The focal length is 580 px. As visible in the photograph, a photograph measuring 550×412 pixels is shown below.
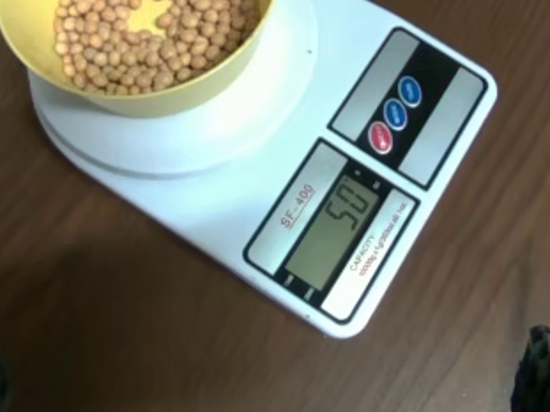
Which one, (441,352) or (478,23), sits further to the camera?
(478,23)

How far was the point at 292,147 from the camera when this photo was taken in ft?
0.88

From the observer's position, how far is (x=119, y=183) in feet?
0.86

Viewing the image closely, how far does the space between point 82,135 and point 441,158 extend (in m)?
0.17

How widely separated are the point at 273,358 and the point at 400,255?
73 mm

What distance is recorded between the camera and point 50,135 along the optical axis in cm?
26.7

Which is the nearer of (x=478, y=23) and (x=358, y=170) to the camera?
(x=358, y=170)

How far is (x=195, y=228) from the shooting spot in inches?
10.10

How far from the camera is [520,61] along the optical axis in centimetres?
30.2

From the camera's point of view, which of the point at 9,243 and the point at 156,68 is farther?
the point at 9,243

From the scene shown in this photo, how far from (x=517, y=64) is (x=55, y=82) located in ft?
0.76

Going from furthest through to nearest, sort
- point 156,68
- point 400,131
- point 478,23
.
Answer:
point 478,23 → point 400,131 → point 156,68

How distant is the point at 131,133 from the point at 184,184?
0.03 metres

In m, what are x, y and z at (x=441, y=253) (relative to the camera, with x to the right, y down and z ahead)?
(0.078, 0.022, 0.273)

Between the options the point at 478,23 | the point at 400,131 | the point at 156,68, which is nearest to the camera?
the point at 156,68

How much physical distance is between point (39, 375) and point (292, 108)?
0.17m

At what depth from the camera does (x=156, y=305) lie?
0.883 feet

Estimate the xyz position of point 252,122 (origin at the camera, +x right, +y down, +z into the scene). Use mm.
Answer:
(-10, -37, 255)

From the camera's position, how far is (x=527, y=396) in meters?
0.10

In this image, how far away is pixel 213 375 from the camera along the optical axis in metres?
0.26

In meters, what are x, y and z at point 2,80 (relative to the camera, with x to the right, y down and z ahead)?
(-0.149, -0.069, 0.306)

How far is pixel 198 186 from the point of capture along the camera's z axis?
0.857ft

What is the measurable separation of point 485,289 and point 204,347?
131 millimetres
